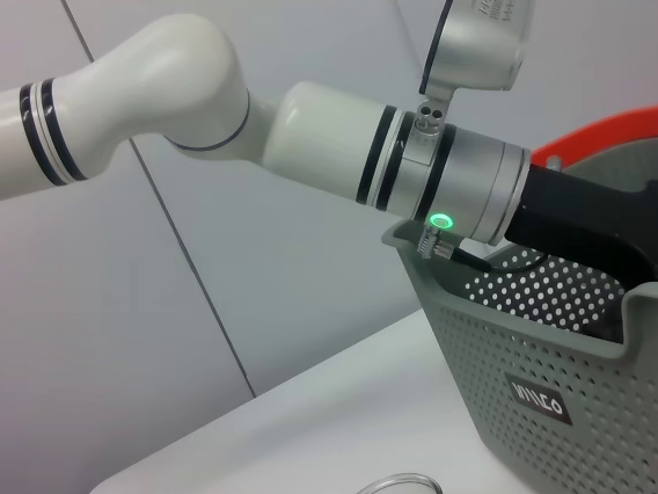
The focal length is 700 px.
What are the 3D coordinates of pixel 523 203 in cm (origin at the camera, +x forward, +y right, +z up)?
(41.6, 11.5, 2.6)

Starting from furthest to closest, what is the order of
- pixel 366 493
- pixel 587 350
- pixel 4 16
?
1. pixel 4 16
2. pixel 366 493
3. pixel 587 350

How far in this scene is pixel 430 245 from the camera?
478 millimetres

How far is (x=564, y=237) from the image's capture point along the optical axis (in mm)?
417

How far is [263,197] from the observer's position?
0.879 m

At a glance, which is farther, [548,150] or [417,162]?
[548,150]

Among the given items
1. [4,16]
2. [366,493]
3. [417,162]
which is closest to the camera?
[417,162]

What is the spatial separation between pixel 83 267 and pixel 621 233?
0.634m

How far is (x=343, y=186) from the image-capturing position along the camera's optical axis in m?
0.430

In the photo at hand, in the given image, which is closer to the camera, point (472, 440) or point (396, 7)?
point (472, 440)

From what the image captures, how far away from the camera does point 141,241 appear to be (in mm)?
852

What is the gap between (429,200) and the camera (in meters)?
0.424

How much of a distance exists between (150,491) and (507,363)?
1.563 feet

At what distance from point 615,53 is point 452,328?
0.602m

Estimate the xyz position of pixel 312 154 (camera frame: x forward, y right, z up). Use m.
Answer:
(0.423, -0.010, 0.056)

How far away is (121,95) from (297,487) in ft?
1.274

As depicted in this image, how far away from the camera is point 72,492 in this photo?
2.929ft

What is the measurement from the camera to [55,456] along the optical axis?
877mm

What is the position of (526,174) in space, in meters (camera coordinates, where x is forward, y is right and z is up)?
(0.416, 0.117, 0.043)

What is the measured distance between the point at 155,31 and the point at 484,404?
1.082 ft

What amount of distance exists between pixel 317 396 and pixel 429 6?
0.485 meters

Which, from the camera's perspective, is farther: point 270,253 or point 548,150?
point 270,253

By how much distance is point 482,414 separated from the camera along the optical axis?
520 mm
